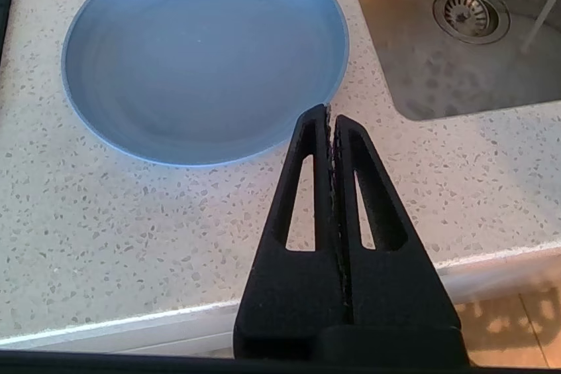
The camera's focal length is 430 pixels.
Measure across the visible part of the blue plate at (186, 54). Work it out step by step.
Physical size: about 19.0 cm
Edges: (63, 54), (347, 54)
Size in pixels = 347 - 63 = 284 px
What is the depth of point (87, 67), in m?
0.294
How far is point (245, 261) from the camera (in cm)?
25.5
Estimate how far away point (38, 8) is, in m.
0.337
